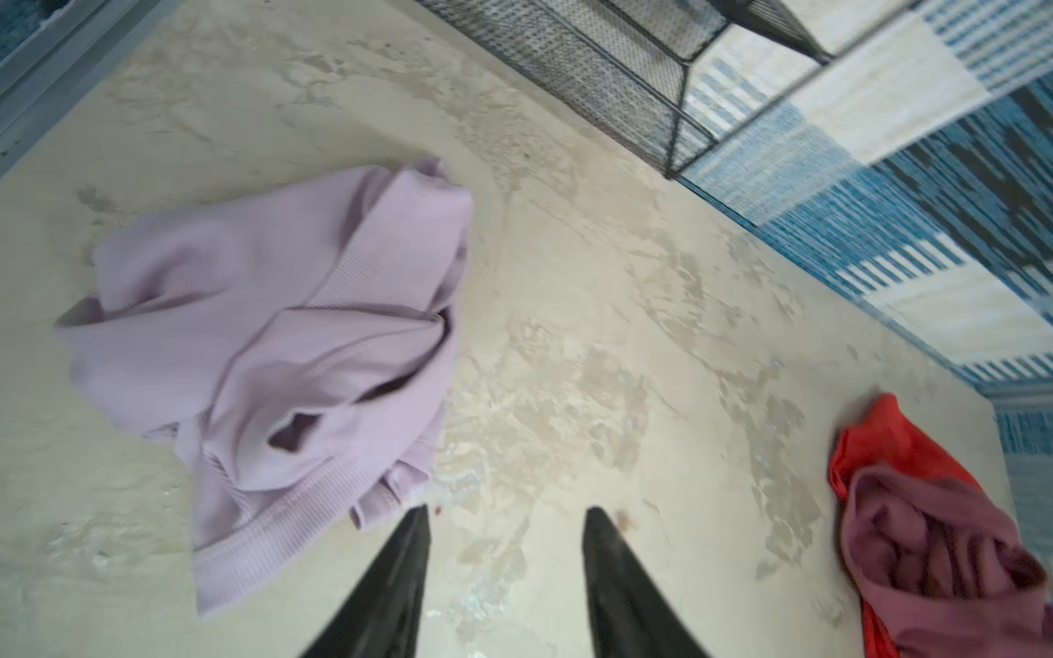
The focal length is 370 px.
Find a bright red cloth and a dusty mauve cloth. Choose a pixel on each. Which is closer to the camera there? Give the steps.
Bright red cloth: at (886, 440), depth ≈ 40.8 cm
Dusty mauve cloth: at (261, 339), depth ≈ 16.9 cm
Comparison: 16.9 < 40.8
Answer: dusty mauve cloth
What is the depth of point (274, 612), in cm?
19.1
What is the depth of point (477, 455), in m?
0.25
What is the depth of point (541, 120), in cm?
35.3
